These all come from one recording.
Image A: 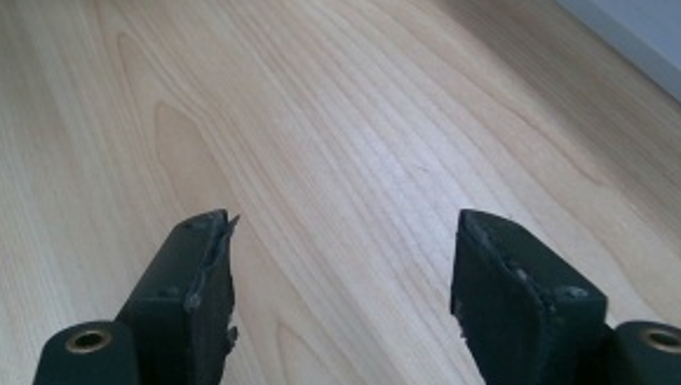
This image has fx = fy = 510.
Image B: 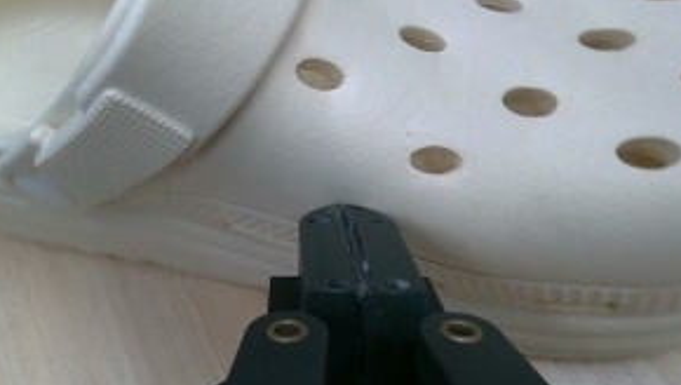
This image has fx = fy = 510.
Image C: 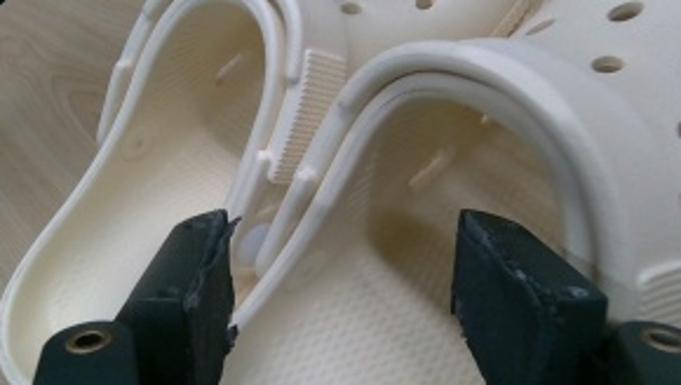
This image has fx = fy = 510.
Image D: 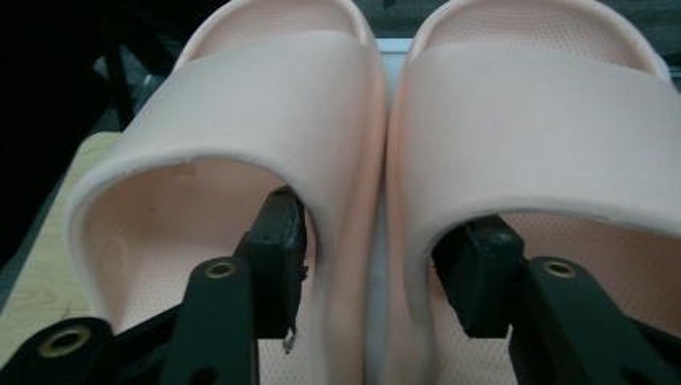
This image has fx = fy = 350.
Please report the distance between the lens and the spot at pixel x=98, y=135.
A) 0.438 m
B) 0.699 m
A
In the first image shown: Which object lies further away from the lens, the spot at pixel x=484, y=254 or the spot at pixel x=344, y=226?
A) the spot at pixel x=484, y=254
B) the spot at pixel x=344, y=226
B
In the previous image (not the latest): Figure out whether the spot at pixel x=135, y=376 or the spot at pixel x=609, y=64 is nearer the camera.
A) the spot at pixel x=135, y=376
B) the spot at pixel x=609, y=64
A
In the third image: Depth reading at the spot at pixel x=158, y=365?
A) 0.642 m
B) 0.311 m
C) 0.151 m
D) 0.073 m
D
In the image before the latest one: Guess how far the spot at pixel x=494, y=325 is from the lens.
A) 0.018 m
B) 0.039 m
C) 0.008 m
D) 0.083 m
D
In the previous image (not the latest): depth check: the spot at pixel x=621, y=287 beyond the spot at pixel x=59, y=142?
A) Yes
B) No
B
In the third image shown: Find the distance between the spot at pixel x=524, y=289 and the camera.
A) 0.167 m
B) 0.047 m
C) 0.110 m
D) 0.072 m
D
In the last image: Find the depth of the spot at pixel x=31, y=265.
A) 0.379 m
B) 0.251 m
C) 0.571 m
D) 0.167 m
A
